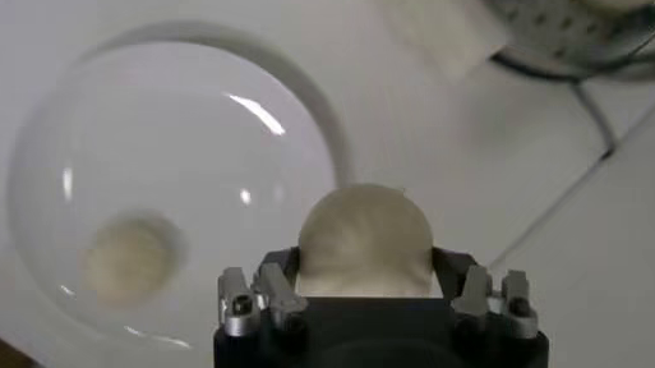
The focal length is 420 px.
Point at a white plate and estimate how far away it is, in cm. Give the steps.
Pixel: (170, 133)
Endpoints: (57, 303), (258, 67)
Apparent size = √((258 − 57)² + (303 − 67)²) = 310 px
Physical size ≈ 32.7 cm
Depth = focal length × physical size ÷ apparent size = 420 × 32.7 ÷ 310 = 44.3 cm
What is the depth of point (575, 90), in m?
0.524
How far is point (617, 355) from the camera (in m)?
0.635
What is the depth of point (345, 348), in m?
0.136
